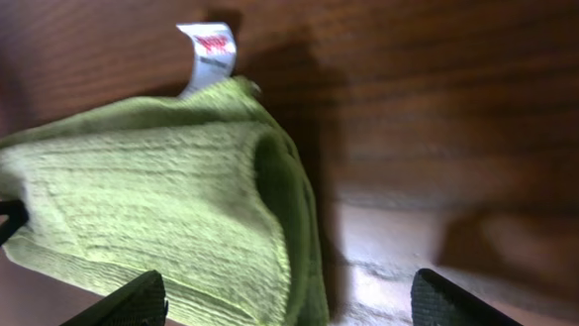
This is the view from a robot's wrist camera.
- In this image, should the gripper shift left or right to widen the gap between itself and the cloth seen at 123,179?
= right
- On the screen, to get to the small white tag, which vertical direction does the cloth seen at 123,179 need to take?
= up
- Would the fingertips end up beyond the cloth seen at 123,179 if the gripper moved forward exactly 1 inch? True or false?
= False
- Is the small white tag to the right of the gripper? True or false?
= False
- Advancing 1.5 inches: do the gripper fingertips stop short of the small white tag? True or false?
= True
